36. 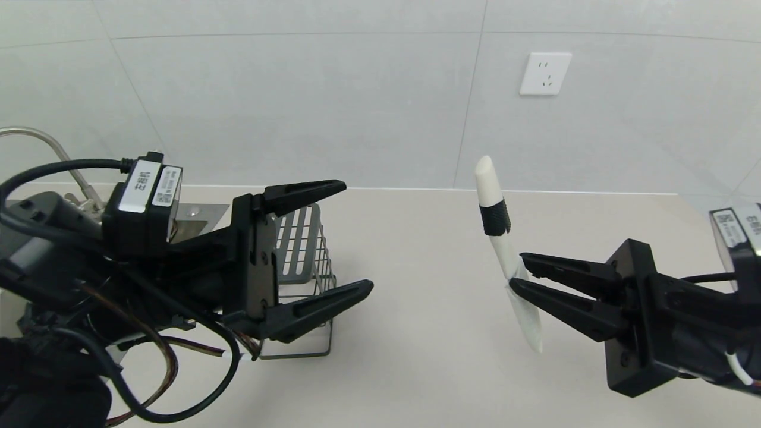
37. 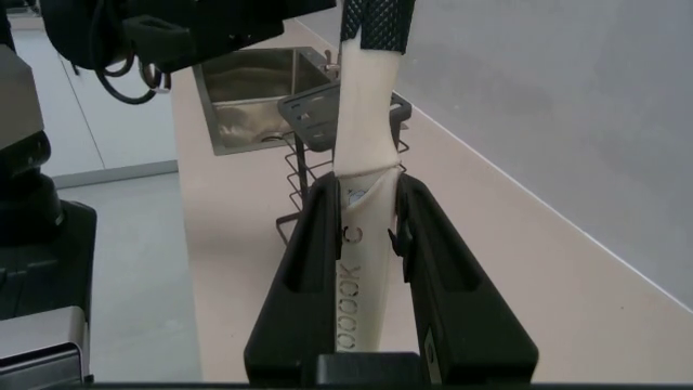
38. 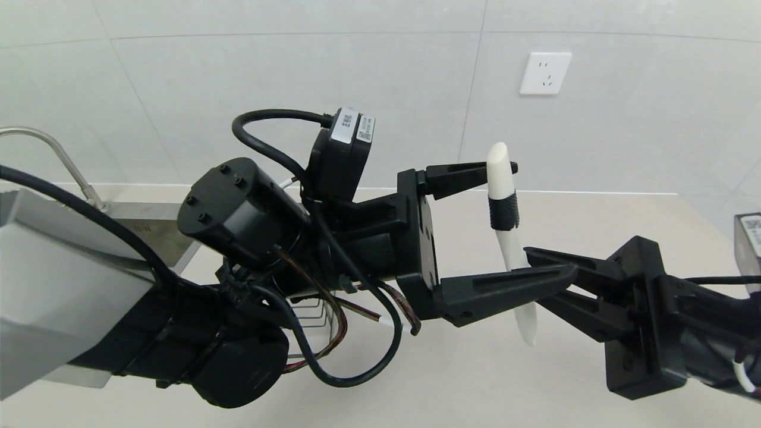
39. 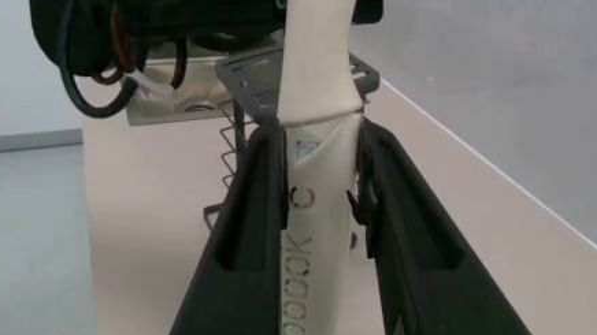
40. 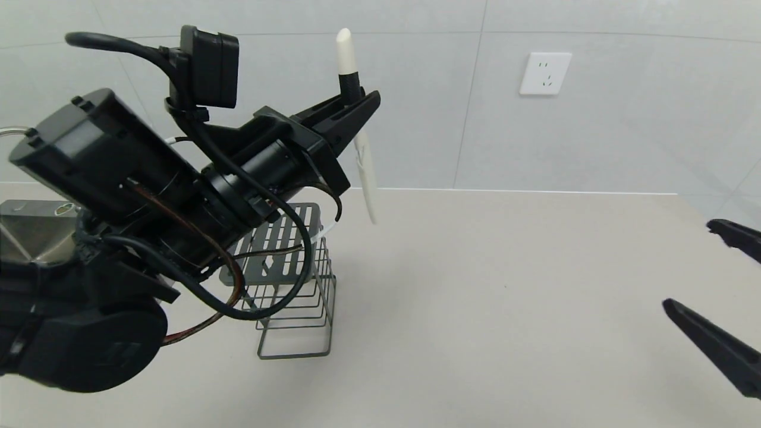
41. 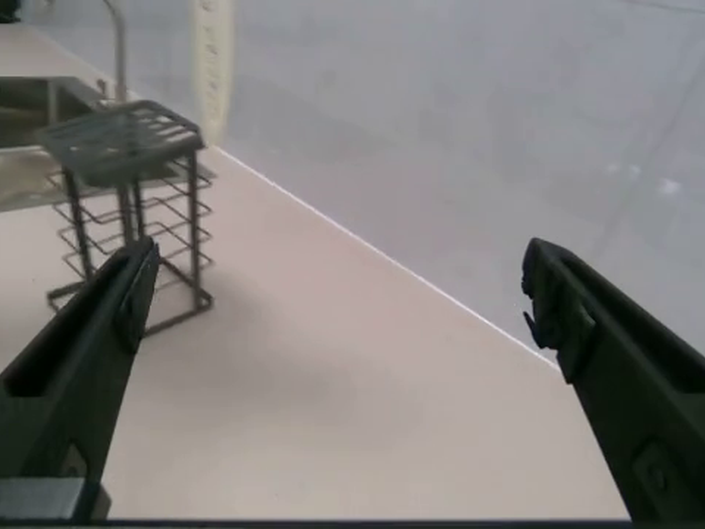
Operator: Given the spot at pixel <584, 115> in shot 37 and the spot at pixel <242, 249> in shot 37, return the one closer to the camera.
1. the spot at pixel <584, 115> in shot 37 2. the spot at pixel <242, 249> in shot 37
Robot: 2
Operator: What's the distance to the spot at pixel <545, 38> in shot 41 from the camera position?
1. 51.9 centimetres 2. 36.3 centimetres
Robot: 1
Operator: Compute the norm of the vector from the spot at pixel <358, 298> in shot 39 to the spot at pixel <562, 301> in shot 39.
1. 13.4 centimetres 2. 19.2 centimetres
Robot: 2
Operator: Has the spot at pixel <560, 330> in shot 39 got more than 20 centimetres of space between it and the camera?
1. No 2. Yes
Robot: 2
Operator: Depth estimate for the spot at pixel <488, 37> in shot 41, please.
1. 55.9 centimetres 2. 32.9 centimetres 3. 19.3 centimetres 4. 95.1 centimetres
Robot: 1
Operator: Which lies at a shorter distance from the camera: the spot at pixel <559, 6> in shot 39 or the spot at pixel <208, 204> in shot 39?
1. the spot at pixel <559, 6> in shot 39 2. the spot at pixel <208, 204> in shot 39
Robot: 2
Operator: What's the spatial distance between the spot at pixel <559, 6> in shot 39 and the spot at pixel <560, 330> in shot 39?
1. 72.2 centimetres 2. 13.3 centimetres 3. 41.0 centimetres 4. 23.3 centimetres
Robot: 3
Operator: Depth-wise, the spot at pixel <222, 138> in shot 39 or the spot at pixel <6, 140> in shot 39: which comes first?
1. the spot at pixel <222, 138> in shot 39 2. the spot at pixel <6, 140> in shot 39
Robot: 1
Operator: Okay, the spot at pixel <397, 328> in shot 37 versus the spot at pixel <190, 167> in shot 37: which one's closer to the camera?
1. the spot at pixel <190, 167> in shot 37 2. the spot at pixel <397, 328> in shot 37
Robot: 2
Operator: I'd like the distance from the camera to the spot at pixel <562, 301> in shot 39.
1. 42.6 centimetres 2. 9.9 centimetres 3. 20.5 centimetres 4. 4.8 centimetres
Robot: 1
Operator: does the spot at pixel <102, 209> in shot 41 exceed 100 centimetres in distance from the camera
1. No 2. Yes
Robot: 1
